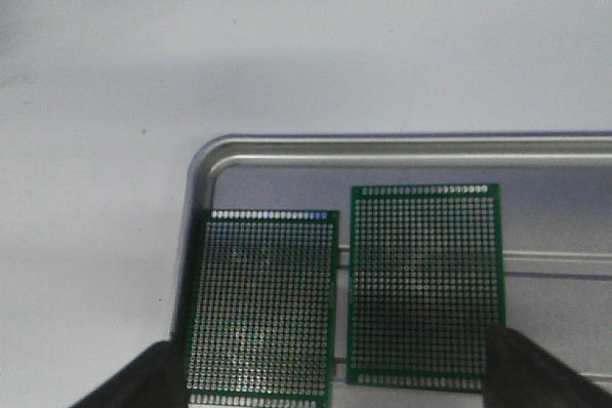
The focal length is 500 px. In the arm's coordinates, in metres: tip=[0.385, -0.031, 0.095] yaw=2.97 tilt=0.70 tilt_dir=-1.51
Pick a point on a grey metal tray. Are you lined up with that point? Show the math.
Grey metal tray: at (577, 192)
Where the gripper would land if it went straight down: (374, 382)
Error right in the picture ≈ 0.084 m
Error up in the picture ≈ 0.069 m
Picture right, in the arm's axes = (cos(yaw), sin(yaw)) = (cos(2.97), sin(2.97)) = (-0.985, 0.171)
Picture up, in the arm's axes = (-sin(yaw), cos(yaw)) = (-0.171, -0.985)
Move = error right · picture right + error up · picture up = 0.084 · (-0.985, 0.171) + 0.069 · (-0.171, -0.985) = (-0.095, -0.054) m
Goal = tip + move = (0.385, -0.031) + (-0.095, -0.054) = (0.290, -0.085) m
Distance to move = √((-0.095)² + (-0.054)²) = 0.109 m
Lined up (within 0.02 m)? 0.109 ≥ 0.02, so no
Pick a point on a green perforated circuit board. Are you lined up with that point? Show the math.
Green perforated circuit board: at (426, 261)
Where the gripper would land if it went straight down: (374, 382)
Error right in the picture ≈ 0.024 m
Error up in the picture ≈ 0.045 m
Picture right, in the arm's axes = (cos(yaw), sin(yaw)) = (cos(2.97), sin(2.97)) = (-0.985, 0.171)
Picture up, in the arm's axes = (-sin(yaw), cos(yaw)) = (-0.171, -0.985)
Move = error right · picture right + error up · picture up = 0.024 · (-0.985, 0.171) + 0.045 · (-0.171, -0.985) = (-0.031, -0.040) m
Goal = tip + move = (0.385, -0.031) + (-0.031, -0.040) = (0.354, -0.071) m
Distance to move = √((-0.031)² + (-0.040)²) = 0.051 m
Lined up (within 0.02 m)? 0.051 ≥ 0.02, so no
